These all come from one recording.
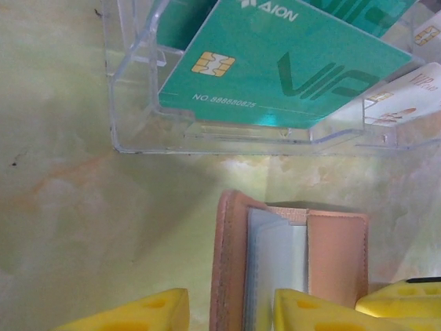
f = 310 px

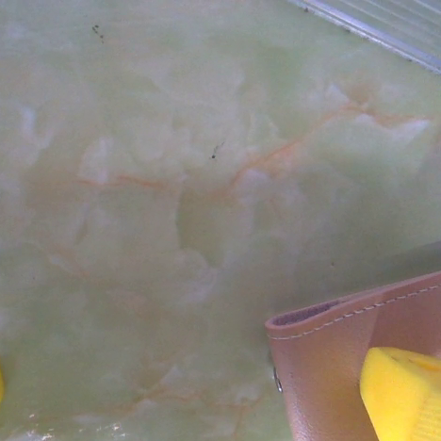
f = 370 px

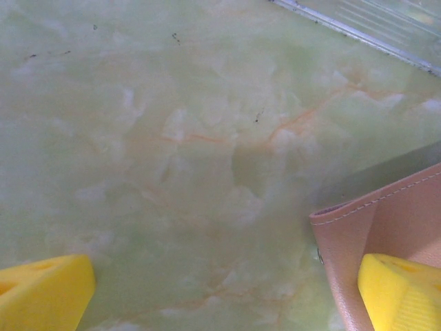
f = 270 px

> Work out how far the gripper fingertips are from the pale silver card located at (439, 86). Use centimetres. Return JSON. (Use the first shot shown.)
{"estimate_cm": 13.9}
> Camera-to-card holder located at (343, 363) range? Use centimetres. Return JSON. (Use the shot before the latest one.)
{"estimate_cm": 9.3}
